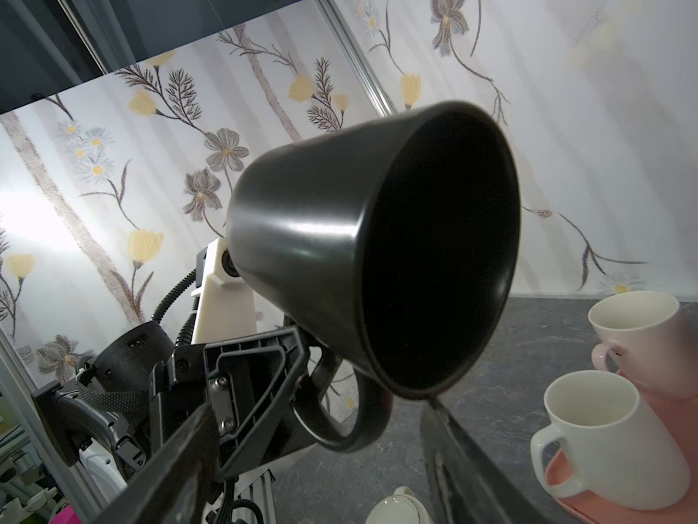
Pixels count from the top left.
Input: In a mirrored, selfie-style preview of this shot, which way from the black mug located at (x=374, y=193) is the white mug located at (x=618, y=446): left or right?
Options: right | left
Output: left
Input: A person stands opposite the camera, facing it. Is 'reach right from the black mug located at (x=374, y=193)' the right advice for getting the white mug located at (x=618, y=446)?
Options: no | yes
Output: no
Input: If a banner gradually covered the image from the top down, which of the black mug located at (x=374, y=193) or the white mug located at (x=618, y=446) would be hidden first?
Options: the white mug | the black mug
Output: the black mug
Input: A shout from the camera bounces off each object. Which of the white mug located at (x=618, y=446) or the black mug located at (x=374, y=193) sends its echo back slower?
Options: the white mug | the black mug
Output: the white mug
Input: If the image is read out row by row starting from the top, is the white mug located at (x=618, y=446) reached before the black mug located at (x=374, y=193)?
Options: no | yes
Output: no
